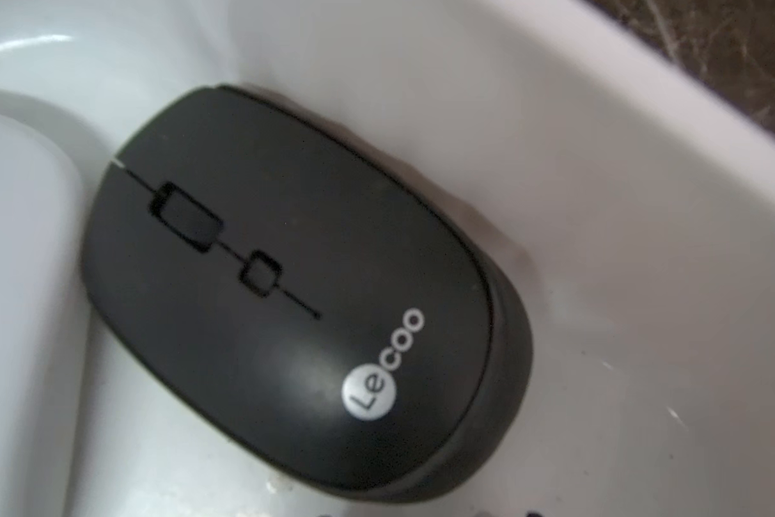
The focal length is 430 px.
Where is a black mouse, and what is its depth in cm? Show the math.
Position in the image: (301, 296)
Endpoints: (219, 429), (391, 174)
Size in pixels = √((391 − 219)² + (429 − 174)²) = 308 px
True size ≈ 5.4 cm
Distance = focal length × true size / size in pixels = 430 × 5.4 / 308 = 7.5 cm
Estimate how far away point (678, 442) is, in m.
0.117
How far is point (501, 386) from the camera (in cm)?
8.4
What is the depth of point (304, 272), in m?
0.078
